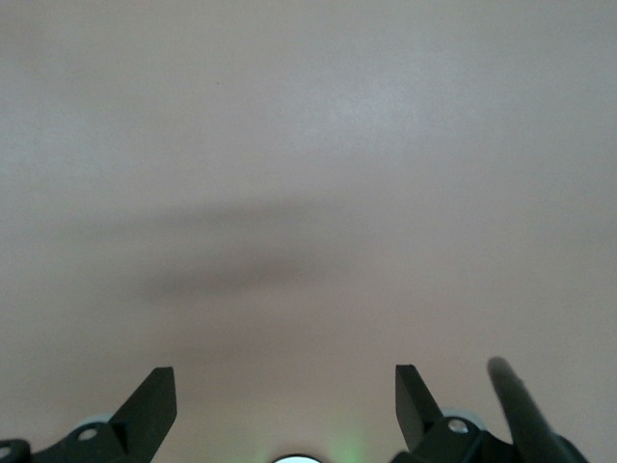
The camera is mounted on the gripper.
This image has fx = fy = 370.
**Question:** For this image, determine the depth of pixel (181, 156).
A: 40.1 centimetres
B: 18.7 centimetres
C: 58.6 centimetres
D: 27.4 centimetres
**Answer:** C

**Question:** Determine the distance from pixel (578, 396) to pixel (236, 85).
A: 54.6 centimetres
B: 80.5 centimetres
C: 37.0 centimetres
**Answer:** B

**Question:** Compute the depth of pixel (156, 208) in camera coordinates.
A: 60.3 centimetres
B: 29.1 centimetres
**Answer:** A

**Question:** Need depth of pixel (236, 85) from the camera.
A: 56.5 centimetres
B: 37.7 centimetres
C: 25.2 centimetres
D: 84.6 centimetres
**Answer:** A

**Question:** Which one is less deep in the scene, pixel (578, 396) or pixel (221, 153)?
A: pixel (578, 396)
B: pixel (221, 153)
**Answer:** B

**Question:** I want to know how far pixel (181, 156) is from pixel (552, 199).
A: 31.9 centimetres
B: 60.0 centimetres
C: 16.9 centimetres
**Answer:** B

**Question:** distance camera pixel (552, 199)
A: 92.7 centimetres
B: 143.2 centimetres
C: 221.1 centimetres
D: 60.0 centimetres
**Answer:** D

